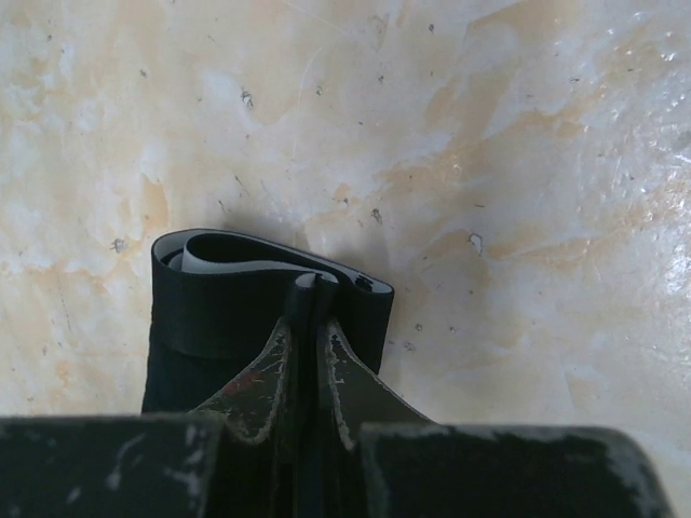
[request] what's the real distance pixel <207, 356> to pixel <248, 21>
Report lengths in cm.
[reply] The distance of pixel <207, 356> from pixel <248, 21> is about 11.1 centimetres.
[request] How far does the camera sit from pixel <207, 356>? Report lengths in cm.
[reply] The range from the camera to pixel <207, 356> is 16.1 centimetres.
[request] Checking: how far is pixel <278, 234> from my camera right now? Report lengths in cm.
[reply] Pixel <278, 234> appears at a camera distance of 15.7 centimetres.
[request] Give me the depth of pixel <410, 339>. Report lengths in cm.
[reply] Relative to the camera, pixel <410, 339> sits at a depth of 14.8 centimetres.
